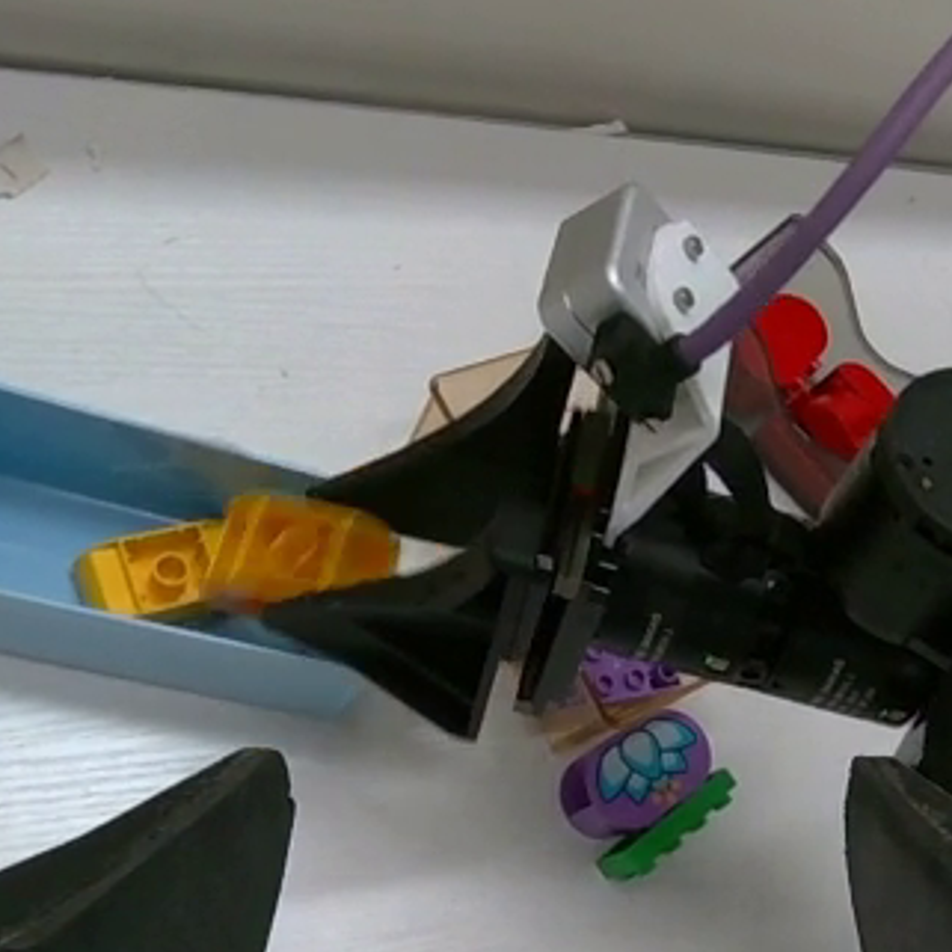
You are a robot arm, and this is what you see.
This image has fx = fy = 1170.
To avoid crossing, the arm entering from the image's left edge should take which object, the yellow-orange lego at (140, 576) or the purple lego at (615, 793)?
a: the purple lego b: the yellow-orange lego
b
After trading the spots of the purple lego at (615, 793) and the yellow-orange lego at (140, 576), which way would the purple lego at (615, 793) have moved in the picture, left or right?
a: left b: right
a
